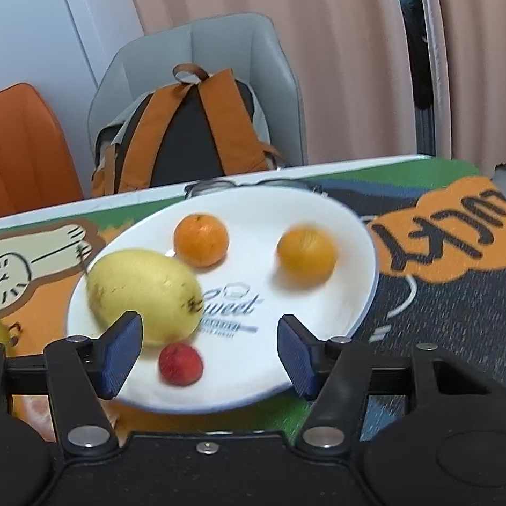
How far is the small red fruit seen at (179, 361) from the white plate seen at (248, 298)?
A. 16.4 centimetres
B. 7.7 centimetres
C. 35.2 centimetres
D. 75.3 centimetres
B
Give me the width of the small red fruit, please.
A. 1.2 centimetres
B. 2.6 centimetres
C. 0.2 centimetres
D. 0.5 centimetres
B
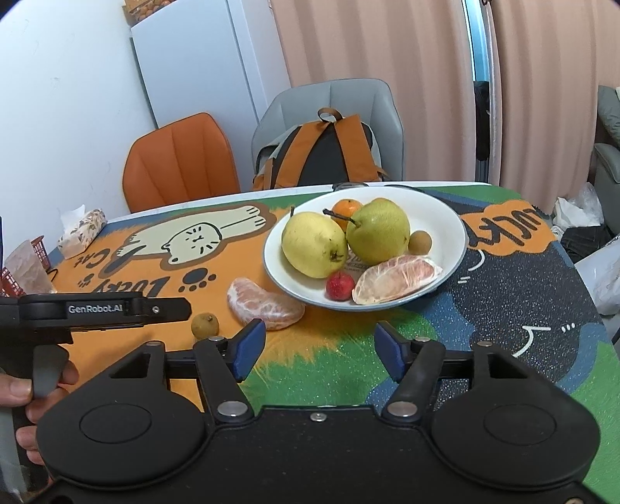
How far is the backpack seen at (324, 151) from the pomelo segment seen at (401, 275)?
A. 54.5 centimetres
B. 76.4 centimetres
A
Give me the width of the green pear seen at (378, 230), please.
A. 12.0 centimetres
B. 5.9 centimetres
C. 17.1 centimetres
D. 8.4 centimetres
B
